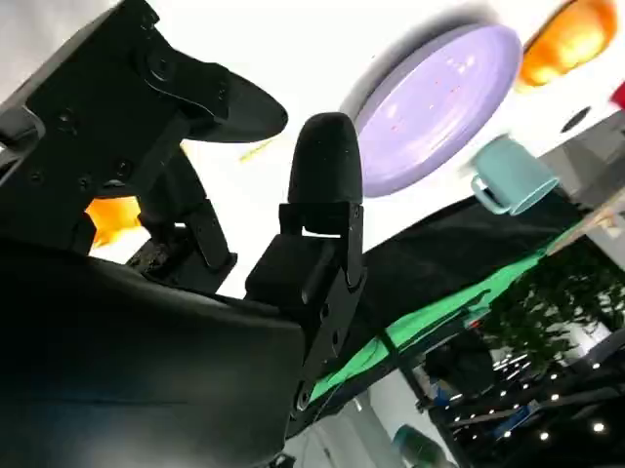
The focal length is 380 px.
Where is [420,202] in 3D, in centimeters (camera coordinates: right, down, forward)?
(16.2, -5.4, 57.8)

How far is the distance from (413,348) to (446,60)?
3.356 feet

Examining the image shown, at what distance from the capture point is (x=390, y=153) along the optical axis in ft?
1.326

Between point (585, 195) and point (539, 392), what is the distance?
13.681 feet

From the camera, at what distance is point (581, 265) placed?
11.173 feet

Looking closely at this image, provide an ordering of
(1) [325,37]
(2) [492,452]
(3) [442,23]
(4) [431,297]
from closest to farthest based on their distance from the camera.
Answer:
(1) [325,37], (3) [442,23], (4) [431,297], (2) [492,452]

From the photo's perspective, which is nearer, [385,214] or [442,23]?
[442,23]

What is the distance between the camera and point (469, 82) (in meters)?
0.369

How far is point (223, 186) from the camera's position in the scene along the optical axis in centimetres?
30.7

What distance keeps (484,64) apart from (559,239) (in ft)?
2.969

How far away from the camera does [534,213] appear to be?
103.0 centimetres

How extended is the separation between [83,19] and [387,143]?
0.281m

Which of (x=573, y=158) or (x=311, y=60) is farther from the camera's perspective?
(x=573, y=158)

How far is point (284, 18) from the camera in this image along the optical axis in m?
0.217

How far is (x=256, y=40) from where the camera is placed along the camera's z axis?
0.219 meters

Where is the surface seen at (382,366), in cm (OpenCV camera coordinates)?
(21.5, 40.0, 118.8)

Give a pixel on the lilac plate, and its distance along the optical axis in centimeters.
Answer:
[439, 97], 37.0 centimeters

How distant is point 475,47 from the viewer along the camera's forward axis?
32.5 cm

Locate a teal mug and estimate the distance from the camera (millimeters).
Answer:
(508, 175), 528 millimeters
